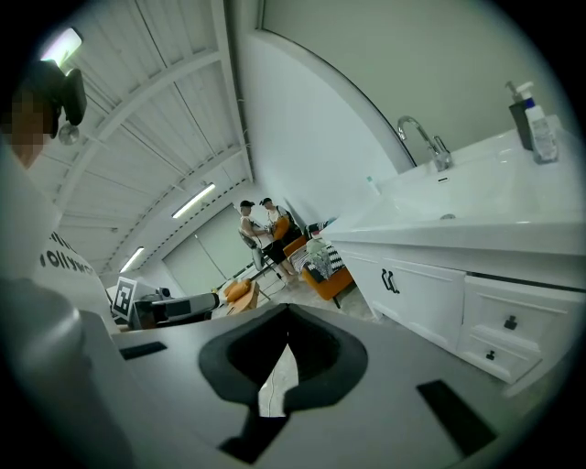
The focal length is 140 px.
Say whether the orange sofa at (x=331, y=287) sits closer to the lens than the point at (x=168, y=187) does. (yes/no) Yes.
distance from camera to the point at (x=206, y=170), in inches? That's 96.0 in.
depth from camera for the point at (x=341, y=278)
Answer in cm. 117.5 cm or so.
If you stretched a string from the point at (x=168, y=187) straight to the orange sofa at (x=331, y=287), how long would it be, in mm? roughly 3326 mm
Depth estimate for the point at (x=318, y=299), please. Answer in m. Roughly 1.535 m.
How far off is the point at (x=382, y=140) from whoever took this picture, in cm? The point at (x=382, y=140) sits about 60.6 cm away.
